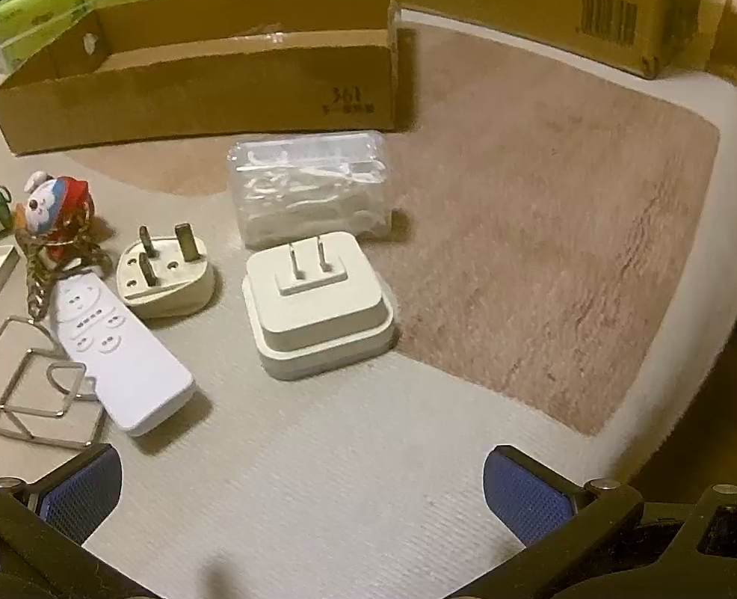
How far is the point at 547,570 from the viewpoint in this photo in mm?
66

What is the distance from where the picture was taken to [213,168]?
369 mm

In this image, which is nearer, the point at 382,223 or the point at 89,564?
the point at 89,564

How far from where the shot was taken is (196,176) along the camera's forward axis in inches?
14.36

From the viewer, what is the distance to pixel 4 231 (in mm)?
341

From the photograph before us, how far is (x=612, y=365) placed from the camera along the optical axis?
0.803ft

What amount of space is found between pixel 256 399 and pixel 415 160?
0.202 metres

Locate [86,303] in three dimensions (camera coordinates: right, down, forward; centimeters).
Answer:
(-14.8, 0.1, 26.9)

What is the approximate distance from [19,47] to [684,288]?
75.5 centimetres

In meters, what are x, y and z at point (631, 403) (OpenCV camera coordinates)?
(0.124, 0.047, 0.238)

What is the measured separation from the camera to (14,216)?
348 millimetres

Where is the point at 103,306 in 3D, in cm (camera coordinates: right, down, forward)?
(-13.6, 0.3, 26.6)

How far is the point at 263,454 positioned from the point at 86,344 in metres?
0.105

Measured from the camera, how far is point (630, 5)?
41.2 centimetres

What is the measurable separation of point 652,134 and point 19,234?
1.499 ft

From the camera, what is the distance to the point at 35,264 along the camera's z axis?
0.287 meters

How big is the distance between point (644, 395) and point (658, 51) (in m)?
0.359

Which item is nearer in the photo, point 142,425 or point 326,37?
point 142,425

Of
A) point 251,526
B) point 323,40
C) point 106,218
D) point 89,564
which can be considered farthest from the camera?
point 323,40

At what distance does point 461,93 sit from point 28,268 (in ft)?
1.128

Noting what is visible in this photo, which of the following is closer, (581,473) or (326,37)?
(581,473)

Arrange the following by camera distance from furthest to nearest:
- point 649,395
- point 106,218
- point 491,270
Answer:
point 106,218
point 491,270
point 649,395

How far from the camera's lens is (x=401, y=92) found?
1.420 feet
